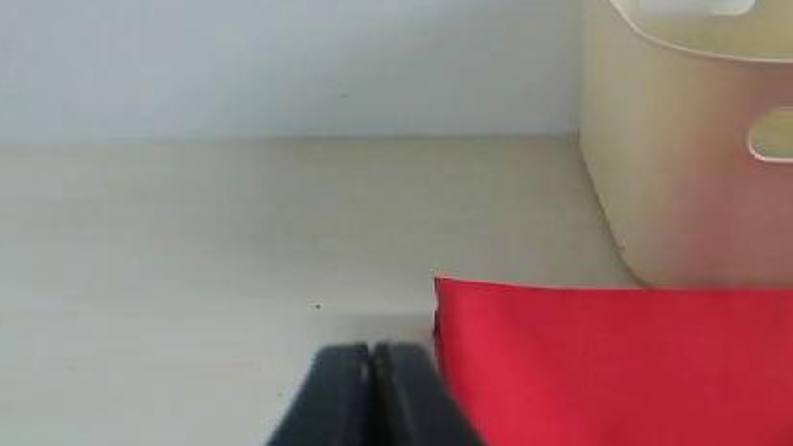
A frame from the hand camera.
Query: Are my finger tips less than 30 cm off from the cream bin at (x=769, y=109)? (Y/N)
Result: N.
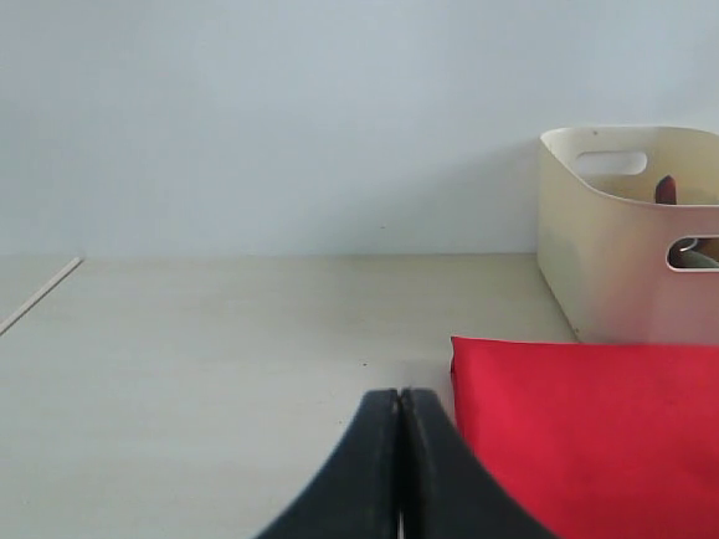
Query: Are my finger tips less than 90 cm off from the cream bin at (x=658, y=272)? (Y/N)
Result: Y.
